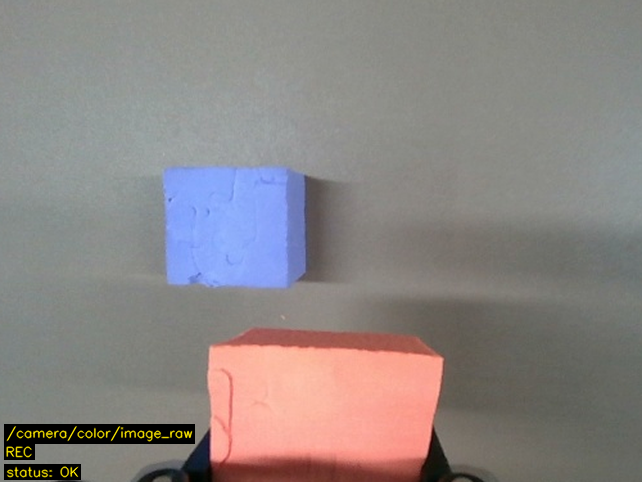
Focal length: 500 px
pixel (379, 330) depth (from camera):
11.9 in
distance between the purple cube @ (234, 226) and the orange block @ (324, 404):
5.4 in
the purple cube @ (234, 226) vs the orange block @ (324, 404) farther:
the purple cube
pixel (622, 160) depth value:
10.9 in
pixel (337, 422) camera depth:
5.1 in
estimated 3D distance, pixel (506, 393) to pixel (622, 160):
6.1 in
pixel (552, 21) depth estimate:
10.8 in
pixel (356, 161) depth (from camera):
11.6 in
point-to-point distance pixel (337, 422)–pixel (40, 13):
12.2 in
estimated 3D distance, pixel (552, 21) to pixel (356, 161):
5.3 in
